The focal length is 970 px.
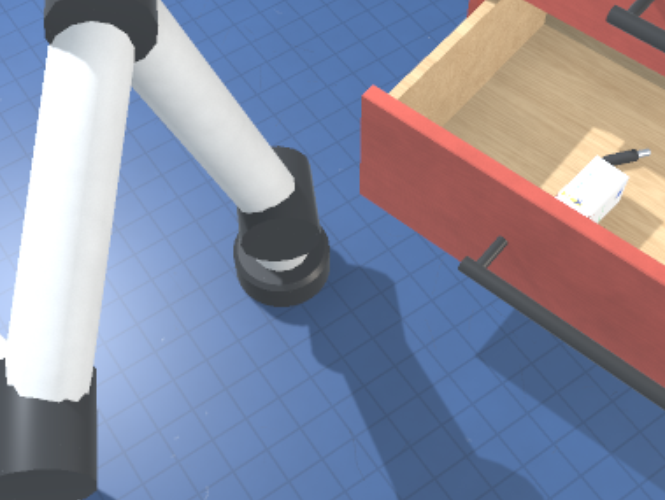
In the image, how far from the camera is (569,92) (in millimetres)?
758

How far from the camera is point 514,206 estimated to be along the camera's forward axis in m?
0.587

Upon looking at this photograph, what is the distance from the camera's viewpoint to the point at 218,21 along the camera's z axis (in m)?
0.984

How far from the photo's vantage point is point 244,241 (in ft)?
2.378

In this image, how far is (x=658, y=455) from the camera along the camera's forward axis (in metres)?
0.740

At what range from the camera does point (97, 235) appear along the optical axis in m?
0.523

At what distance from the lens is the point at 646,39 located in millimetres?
548
